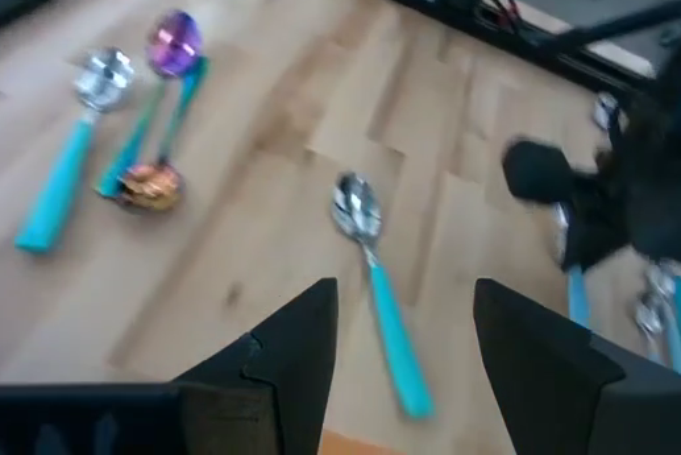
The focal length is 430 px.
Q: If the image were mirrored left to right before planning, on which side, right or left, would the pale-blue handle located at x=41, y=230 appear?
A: Right.
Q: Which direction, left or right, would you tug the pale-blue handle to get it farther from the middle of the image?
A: Left.
